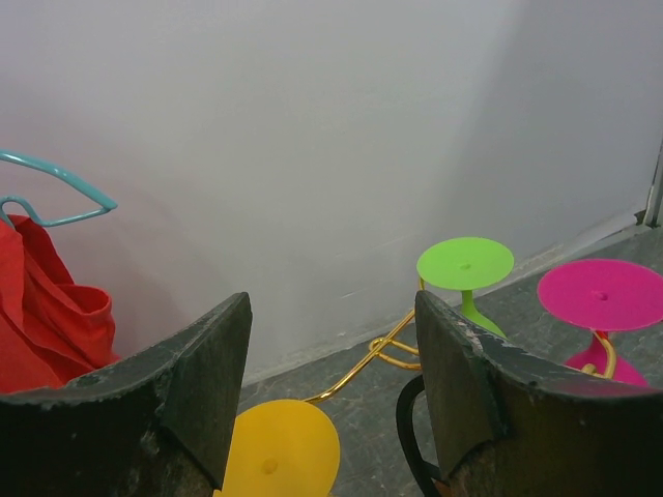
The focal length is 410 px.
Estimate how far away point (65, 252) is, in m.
0.45
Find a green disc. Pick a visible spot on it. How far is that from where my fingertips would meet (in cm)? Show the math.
Where the fingertips would meet: at (331, 300), depth ~ 14.9 cm
Green disc: at (468, 263), depth ~ 32.7 cm
Ahead = object depth - fingertip depth = 32.7 - 14.9 = 17.8 cm
Right of the fingertips ~ 10.8 cm
Down from the fingertips ~ -0.7 cm
Total distance = sqrt(ahead**2 + right**2 + down**2) = sqrt(17.8**2 + 10.8**2 + (-0.7)**2) = 20.8 cm
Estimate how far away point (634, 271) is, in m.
0.27
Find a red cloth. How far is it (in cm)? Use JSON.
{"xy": [56, 321], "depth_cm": 33.9}
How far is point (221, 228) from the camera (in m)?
0.49
